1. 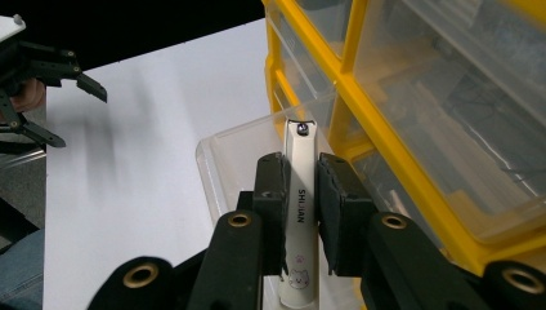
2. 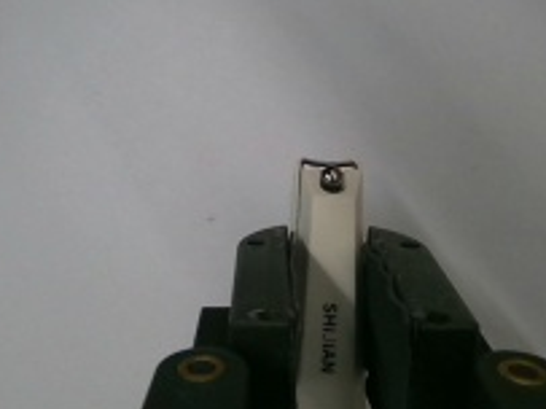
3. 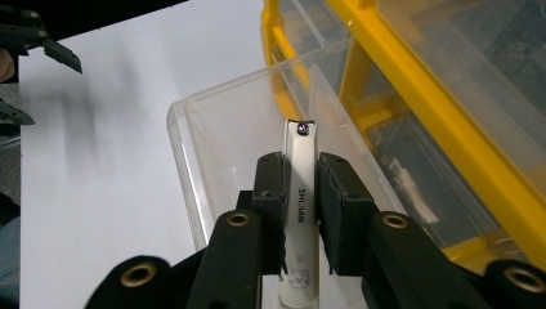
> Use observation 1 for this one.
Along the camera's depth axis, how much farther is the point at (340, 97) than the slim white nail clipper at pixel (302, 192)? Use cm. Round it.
Approx. 10 centimetres
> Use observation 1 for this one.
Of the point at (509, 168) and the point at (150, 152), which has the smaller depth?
The point at (509, 168)
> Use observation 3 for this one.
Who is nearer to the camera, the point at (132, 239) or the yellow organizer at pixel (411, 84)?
The yellow organizer at pixel (411, 84)
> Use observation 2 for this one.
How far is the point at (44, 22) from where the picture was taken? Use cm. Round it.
Approx. 18 centimetres
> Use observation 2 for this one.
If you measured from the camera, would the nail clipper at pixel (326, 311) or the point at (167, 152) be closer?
The nail clipper at pixel (326, 311)
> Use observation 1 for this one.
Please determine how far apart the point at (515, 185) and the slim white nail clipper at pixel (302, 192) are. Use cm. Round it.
Approx. 8 centimetres
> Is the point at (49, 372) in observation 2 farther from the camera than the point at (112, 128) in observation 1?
No
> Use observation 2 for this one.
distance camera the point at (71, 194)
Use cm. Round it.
Approx. 15 centimetres
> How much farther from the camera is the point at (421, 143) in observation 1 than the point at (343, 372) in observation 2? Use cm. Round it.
5 centimetres
